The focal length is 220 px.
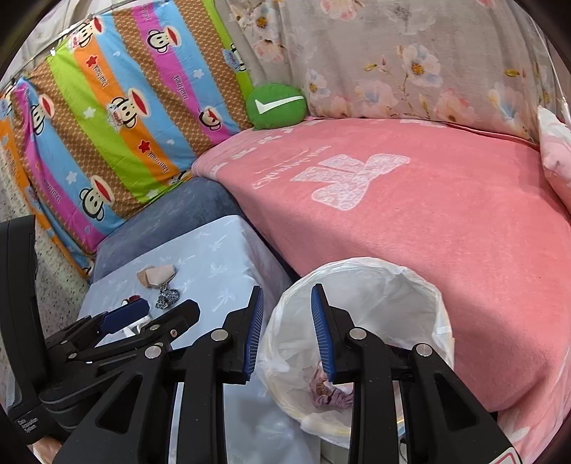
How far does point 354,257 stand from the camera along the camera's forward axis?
36.2 cm

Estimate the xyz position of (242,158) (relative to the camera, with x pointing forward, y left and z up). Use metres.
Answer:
(0.828, 0.176, 0.325)

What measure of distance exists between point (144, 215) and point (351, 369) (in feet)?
3.680

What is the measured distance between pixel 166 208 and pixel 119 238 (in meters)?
0.276

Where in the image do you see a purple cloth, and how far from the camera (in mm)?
(328, 392), 328 mm

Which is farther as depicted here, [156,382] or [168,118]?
[168,118]

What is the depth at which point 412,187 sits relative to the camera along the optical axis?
1.258 feet

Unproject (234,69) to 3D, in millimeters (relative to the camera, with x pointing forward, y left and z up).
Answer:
(967, 304, 987)

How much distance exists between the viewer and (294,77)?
99.7 centimetres

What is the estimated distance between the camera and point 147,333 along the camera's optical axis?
9.7 cm

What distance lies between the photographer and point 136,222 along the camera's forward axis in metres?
0.888

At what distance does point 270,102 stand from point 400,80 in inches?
28.69

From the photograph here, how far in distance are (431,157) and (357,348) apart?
0.561 meters

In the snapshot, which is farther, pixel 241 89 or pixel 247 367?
pixel 241 89

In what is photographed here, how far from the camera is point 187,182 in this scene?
106.8 centimetres

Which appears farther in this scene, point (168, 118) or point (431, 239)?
point (168, 118)

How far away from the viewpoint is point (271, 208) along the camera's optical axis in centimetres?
53.7

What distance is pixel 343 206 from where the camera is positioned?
0.397 m
